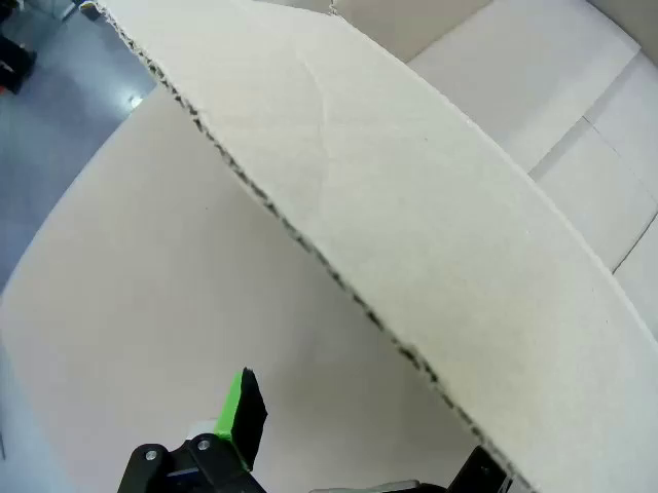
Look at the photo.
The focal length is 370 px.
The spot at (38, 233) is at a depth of 327 mm.
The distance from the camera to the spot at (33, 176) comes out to 1559 mm.
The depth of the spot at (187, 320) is 272 mm.
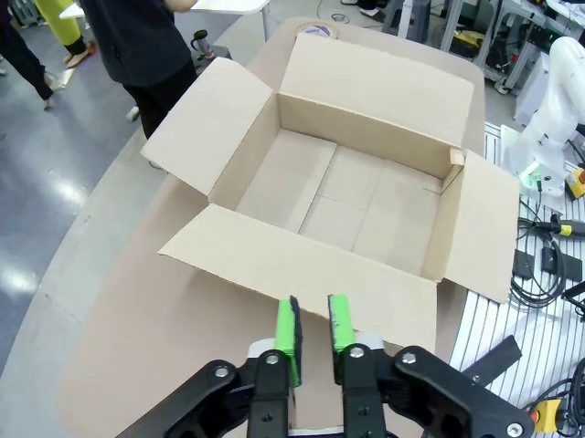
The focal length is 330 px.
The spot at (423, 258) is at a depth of 530 mm.
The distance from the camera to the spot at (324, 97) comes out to 562 mm.
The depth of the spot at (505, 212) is 460 mm.
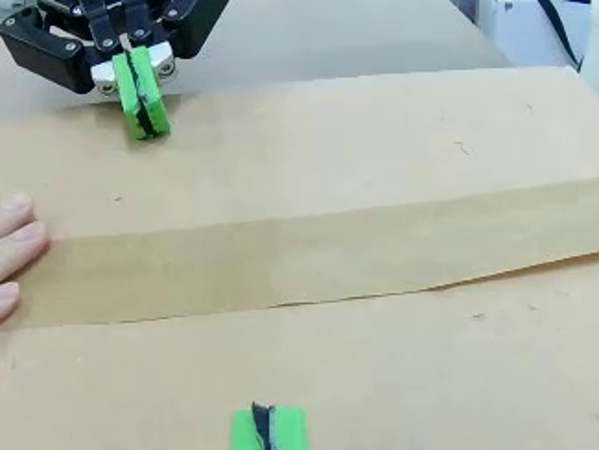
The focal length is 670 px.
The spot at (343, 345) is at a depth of 184 mm.
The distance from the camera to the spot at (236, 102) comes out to 317 mm.
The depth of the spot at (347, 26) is 654 mm.
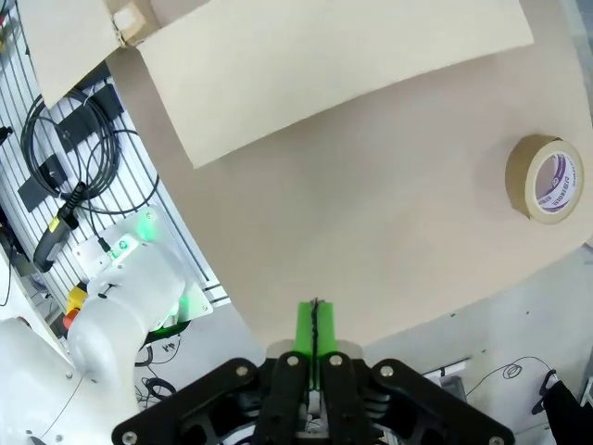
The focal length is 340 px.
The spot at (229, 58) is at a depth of 239 mm.
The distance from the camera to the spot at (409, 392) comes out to 87 mm.
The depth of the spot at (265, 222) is 403 mm.
